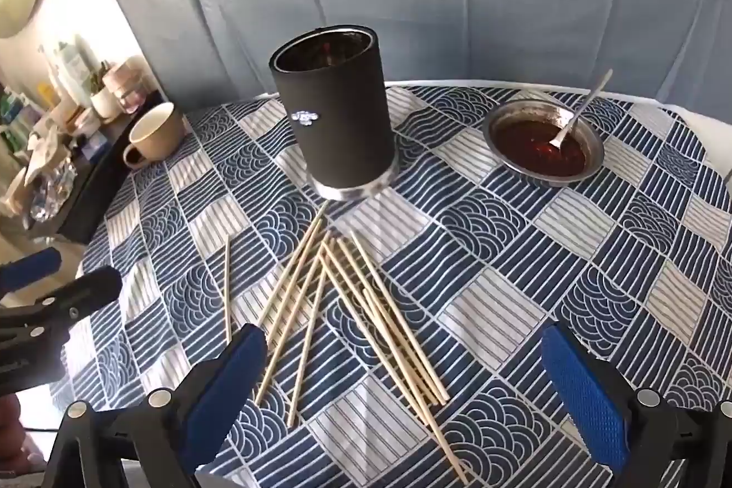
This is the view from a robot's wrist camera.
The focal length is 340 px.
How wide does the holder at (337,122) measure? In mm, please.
98 millimeters

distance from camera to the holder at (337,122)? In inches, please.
11.9 inches

